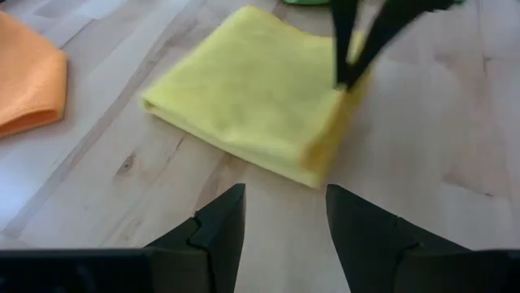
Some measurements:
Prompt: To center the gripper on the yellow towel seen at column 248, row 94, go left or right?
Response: Left, that's it.

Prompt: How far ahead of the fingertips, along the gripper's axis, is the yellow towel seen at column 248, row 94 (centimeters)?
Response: 11.7 cm or so.

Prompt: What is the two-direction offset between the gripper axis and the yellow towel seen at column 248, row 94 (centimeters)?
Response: Move the gripper 2.2 cm left and 2.4 cm up.

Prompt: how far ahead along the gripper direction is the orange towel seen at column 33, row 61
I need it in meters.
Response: 0.152 m from the fingertips.

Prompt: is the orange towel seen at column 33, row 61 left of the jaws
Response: Yes

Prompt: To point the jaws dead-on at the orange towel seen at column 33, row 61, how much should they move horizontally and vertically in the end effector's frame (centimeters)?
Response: To center the orange towel seen at column 33, row 61 on the tool axis, the gripper moves 21.8 cm left and 4.9 cm up.

